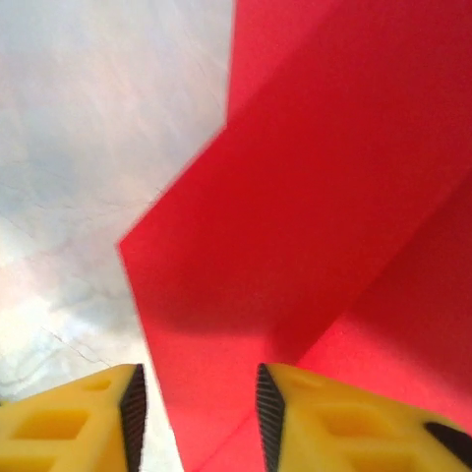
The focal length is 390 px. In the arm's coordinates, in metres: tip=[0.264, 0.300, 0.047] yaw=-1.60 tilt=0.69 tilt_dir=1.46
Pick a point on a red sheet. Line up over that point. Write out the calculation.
Red sheet: at (323, 176)
Going straight down, the gripper lands at: (266, 323)
Offset right in the image ≈ 0.011 m
Offset up in the image ≈ 0.045 m
Image right, in the arm's axes = (cos(yaw), sin(yaw)) = (cos(-1.60), sin(-1.60)) = (-0.029, -1.000)
Image up, in the arm's axes = (-sin(yaw), cos(yaw)) = (1.000, -0.029)
Move = offset right × image right + offset up × image up = 0.011 × (-0.029, -1.000) + 0.045 × (1.000, -0.029) = (0.045, -0.012) m
Goal = tip + move = (0.264, 0.300) + (0.045, -0.012) = (0.309, 0.288) m
Length of the move = √(0.045² + (-0.012)²) = 0.047 m
Already lined up (within 0.02 m)? 0.047 ≥ 0.02, so no
